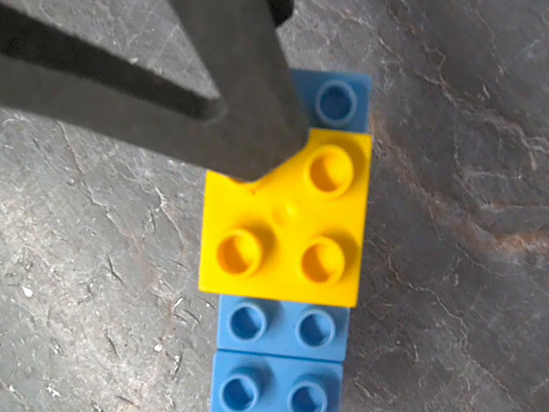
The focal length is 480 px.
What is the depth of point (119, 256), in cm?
19.4
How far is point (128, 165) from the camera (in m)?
0.191
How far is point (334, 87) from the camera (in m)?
0.110
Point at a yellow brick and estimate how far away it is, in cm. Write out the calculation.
Location: (282, 224)
Endpoints: (204, 206), (364, 221)
Size in the image = √((364 − 204)² + (221 − 206)²) = 161 px
Physical size ≈ 3.2 cm
Distance = focal length × physical size / size in the image = 480 × 3.2 / 161 = 9.5 cm
